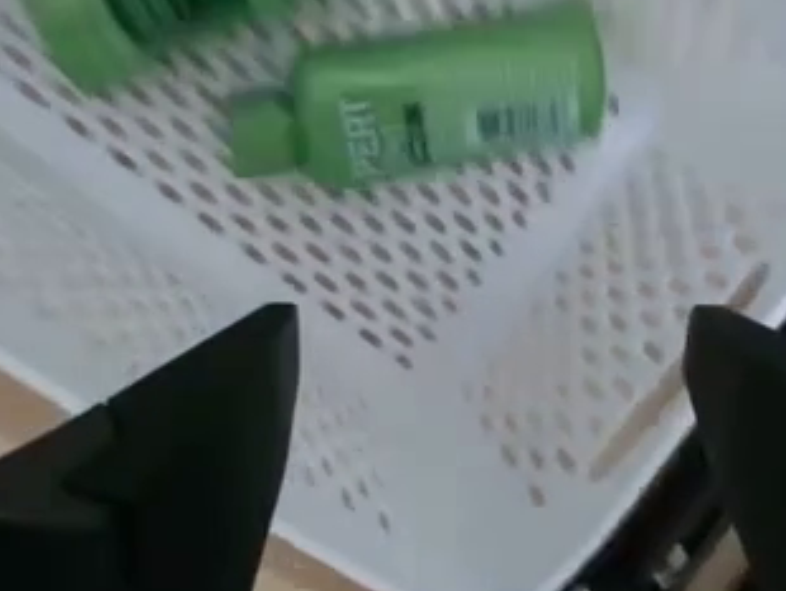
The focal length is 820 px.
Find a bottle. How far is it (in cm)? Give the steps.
Position in the image: (406, 105)
Edge pixels: (229, 138), (602, 67)
Size in the image = sqrt((602 - 229)^2 + (138 - 67)^2) = 380 px
Actual size: about 9.7 cm
Distance from the camera = focal length * actual size / size in the image = 820 * 9.7 / 380 = 20.9 cm
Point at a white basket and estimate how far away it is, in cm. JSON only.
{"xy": [36, 209], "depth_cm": 19.6}
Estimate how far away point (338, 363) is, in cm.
24.0
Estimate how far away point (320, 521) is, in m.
0.169
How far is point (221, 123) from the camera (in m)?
0.222
